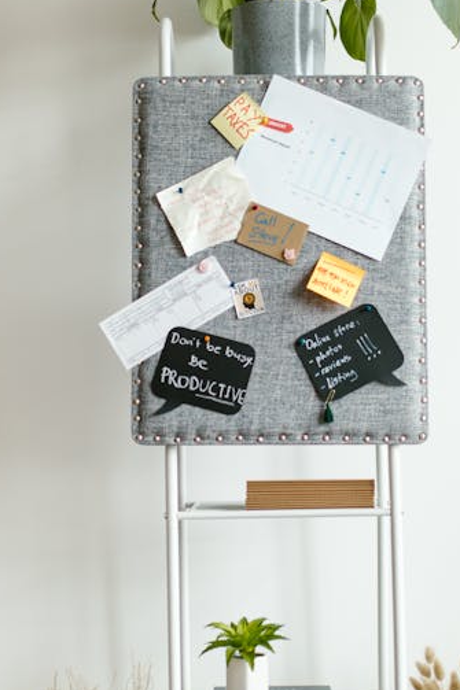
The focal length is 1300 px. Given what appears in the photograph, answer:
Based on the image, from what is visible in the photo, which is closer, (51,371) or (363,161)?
(363,161)

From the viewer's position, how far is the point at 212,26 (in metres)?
2.29

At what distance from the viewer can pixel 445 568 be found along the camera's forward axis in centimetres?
229

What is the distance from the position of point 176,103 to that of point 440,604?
100 cm

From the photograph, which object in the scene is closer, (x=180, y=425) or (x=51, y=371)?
(x=180, y=425)

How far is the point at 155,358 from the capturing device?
191 centimetres

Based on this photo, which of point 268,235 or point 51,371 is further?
point 51,371

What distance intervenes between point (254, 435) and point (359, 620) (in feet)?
1.87

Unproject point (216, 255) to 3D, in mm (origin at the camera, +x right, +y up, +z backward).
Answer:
(-20, 131, -1922)

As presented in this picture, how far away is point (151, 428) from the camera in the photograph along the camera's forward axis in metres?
1.91

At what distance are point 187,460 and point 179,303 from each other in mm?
481

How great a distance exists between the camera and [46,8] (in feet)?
7.75

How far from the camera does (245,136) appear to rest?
6.32 ft

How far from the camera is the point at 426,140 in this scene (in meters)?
1.93

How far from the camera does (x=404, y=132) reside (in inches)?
75.9

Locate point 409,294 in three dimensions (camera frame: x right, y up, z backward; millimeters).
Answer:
(265, 75, -1916)

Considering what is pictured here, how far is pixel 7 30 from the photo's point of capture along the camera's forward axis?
2364 mm

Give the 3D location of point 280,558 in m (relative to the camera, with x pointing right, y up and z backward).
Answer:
(0.09, -0.38, -2.30)

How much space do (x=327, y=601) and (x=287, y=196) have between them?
2.55 ft

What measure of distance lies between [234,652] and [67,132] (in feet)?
3.17

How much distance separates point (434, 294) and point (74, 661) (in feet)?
2.99
